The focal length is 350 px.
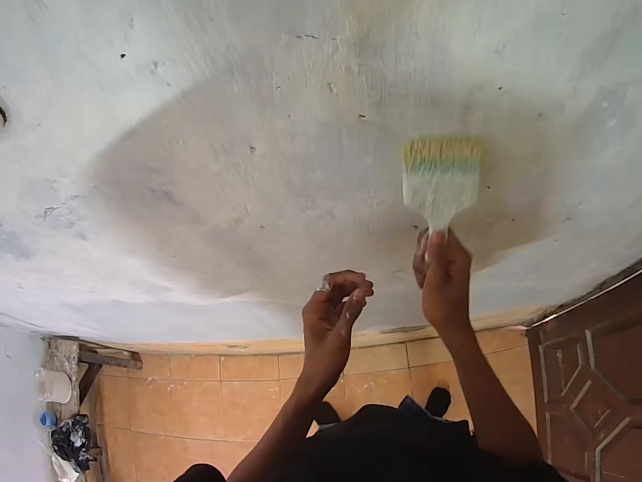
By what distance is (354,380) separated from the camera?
1.461m

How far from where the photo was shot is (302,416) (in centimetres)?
39.5

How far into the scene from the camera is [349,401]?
144.7cm

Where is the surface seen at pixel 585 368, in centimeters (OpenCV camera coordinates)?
(89.8, 45.2, 89.3)

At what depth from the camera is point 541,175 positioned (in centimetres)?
32.3

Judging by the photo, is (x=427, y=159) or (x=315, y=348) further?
(x=315, y=348)

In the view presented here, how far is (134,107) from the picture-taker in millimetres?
213

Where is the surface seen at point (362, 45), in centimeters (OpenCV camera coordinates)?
(2.2, -11.9, 18.9)

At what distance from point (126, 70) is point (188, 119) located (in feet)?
0.215

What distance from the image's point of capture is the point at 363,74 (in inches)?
8.29

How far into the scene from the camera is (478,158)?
27.9cm

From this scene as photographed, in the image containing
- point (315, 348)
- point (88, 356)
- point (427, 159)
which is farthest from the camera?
point (88, 356)

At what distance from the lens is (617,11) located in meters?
0.127

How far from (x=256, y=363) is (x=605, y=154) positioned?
158.7 centimetres

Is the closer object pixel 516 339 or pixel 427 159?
pixel 427 159

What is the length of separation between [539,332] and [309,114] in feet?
4.778

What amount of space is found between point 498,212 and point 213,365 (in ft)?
5.078

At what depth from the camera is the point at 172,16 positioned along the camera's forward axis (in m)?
0.155

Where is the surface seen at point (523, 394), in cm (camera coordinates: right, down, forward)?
(91.1, 71.8, 130.6)

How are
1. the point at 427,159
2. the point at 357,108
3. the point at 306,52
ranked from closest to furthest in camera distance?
the point at 306,52 < the point at 357,108 < the point at 427,159

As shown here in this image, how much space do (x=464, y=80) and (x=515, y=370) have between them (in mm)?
1521

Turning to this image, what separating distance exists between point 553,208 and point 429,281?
0.707 feet
